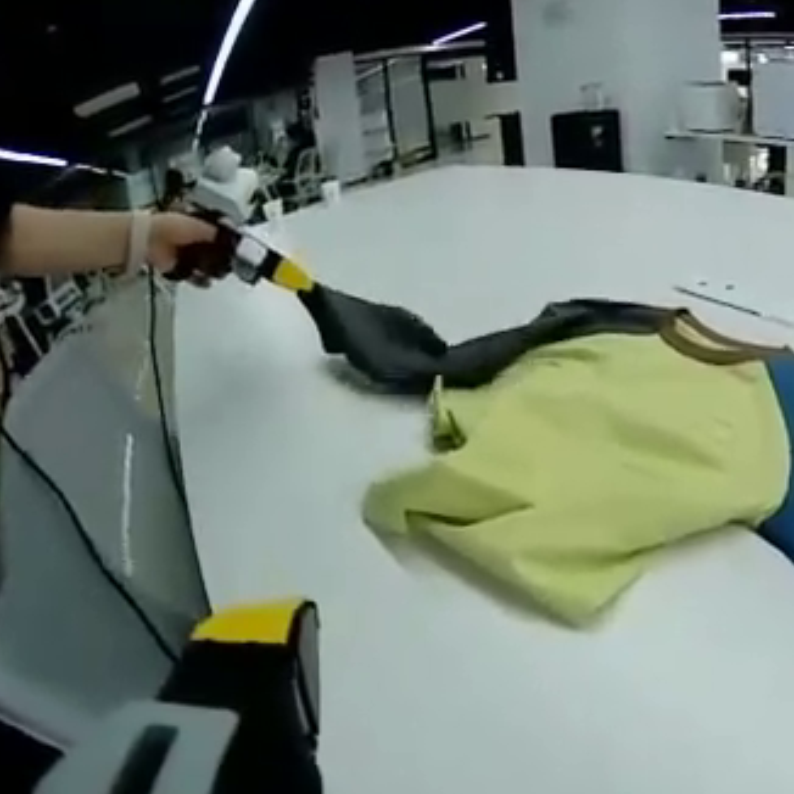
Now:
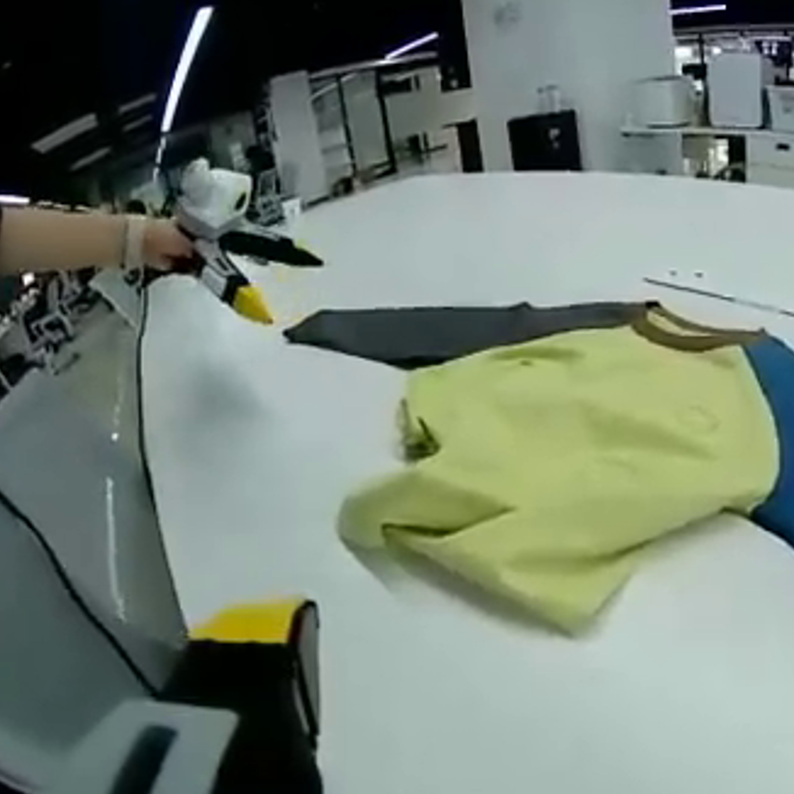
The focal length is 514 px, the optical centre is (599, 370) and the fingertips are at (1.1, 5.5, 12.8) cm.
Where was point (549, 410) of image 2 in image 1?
[573, 411]
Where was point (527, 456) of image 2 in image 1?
[549, 455]
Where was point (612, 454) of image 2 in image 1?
[630, 458]
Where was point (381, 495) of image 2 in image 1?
[405, 483]
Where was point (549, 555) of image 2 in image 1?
[563, 552]
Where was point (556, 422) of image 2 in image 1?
[579, 423]
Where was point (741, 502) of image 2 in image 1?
[750, 515]
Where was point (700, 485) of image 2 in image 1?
[711, 495]
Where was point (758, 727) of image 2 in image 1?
[747, 729]
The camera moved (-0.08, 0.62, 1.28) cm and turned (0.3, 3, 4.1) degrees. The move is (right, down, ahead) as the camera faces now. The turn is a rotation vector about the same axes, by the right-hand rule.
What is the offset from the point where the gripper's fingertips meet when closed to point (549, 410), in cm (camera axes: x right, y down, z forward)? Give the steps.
Match in image 1: (573, 411)
Lens distortion: small
Without the rotation = (573, 411) rotated by (-0.3, -3, -4.1) degrees = (549, 417)
Parallax in y = 417 - 410 = 7 px, too small to triangulate
Depth ≈ 37.2 cm
Right of the camera = (x - centre x) × depth / focal length = (549 - 599) × 37.2 / 514 = -3.6 cm
Down from the camera = (y - centre y) × depth / focal length = (410 - 370) × 37.2 / 514 = 2.9 cm
Offset = (right, down, depth) - fingertips = (-3.6, 2.9, 37.2) - (1.1, 5.5, 12.8) = (-4.7, -2.6, 24.4) cm
Between the fingers? no
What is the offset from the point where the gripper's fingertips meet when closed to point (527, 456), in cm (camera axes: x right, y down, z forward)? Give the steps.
Match in image 1: (549, 455)
Lens distortion: small
Without the rotation = (549, 455) rotated by (-0.3, -3, -4.1) degrees = (528, 463)
Parallax in y = 463 - 456 = 7 px, too small to triangulate
Depth ≈ 32.5 cm
Right of the camera ≈ -4.6 cm
Down from the camera ≈ 5.6 cm
Offset = (right, down, depth) - fingertips = (-4.6, 5.6, 32.5) - (1.1, 5.5, 12.8) = (-5.7, 0.1, 19.7) cm
Between the fingers? no
